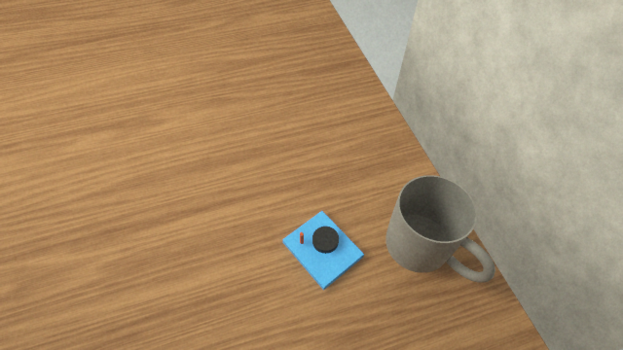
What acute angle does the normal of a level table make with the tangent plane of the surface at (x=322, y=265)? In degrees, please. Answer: 90
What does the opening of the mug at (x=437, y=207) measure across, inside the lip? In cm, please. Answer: 7.0
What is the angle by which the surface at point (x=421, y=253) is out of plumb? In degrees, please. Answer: 1
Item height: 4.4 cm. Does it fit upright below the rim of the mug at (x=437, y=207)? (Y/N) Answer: Y
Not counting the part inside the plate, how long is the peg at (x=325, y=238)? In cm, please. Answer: 0.8
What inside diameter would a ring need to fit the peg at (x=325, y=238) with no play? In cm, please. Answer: 2.8
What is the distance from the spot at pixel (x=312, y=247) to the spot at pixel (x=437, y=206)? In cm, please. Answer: 14.2
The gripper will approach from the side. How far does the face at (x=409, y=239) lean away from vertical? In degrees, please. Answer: 0
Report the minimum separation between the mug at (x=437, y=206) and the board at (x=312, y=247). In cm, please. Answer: 2.8
